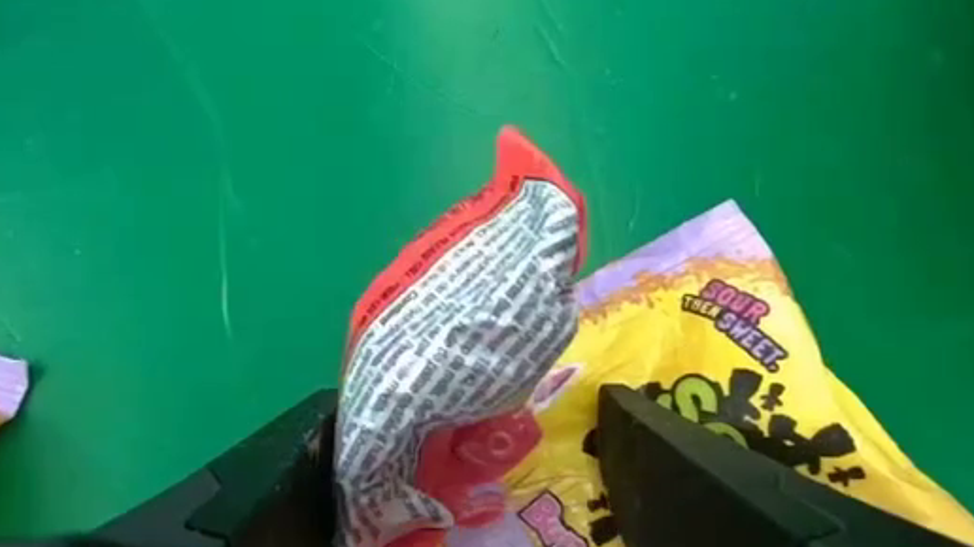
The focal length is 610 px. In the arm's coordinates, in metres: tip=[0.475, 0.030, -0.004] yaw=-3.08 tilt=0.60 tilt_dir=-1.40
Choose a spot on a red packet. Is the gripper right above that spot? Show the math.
Red packet: at (359, 459)
Going straight down, the gripper lands at: (469, 425)
Error right in the image ≈ -0.015 m
Error up in the image ≈ -0.006 m
Image right, in the arm's axes = (cos(yaw), sin(yaw)) = (cos(-3.08), sin(-3.08)) = (-0.998, -0.062)
Image up, in the arm's axes = (-sin(yaw), cos(yaw)) = (0.062, -0.998)
Move = error right * image right + error up * image up = -0.015 * (-0.998, -0.062) + (-0.006) * (0.062, -0.998) = (0.015, 0.007) m
New position = tip + move = (0.475, 0.030) + (0.015, 0.007) = (0.490, 0.037) m
Distance to move = sqrt(0.015^2 + 0.007^2) = 0.017 m
Lined up (within 0.02 m)? 0.017 < 0.02, so yes
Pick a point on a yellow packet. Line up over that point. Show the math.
Yellow packet: at (831, 404)
Going straight down, the gripper lands at: (469, 425)
Error right in the image ≈ 0.056 m
Error up in the image ≈ 0.002 m
Image right, in the arm's axes = (cos(yaw), sin(yaw)) = (cos(-3.08), sin(-3.08)) = (-0.998, -0.062)
Image up, in the arm's axes = (-sin(yaw), cos(yaw)) = (0.062, -0.998)
Move = error right * image right + error up * image up = 0.056 * (-0.998, -0.062) + 0.002 * (0.062, -0.998) = (-0.056, -0.005) m
New position = tip + move = (0.475, 0.030) + (-0.056, -0.005) = (0.419, 0.025) m
Distance to move = sqrt((-0.056)^2 + (-0.005)^2) = 0.056 m
Lined up before the move (within 0.02 m)? 0.056 >= 0.02, so no
